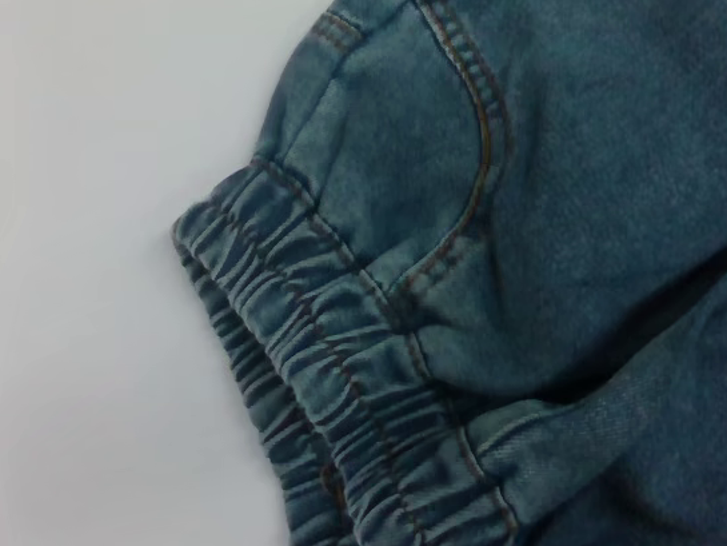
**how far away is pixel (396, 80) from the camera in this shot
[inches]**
It's about 10.8 in away.

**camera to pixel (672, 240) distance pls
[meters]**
Maybe 0.248 m.

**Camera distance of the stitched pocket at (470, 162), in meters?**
Close to 0.264 m.

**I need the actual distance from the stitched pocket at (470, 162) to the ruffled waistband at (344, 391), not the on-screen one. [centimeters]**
8.5 cm or so.

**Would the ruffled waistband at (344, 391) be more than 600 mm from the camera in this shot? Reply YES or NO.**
NO

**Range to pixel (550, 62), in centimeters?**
It's about 26.7 cm away.

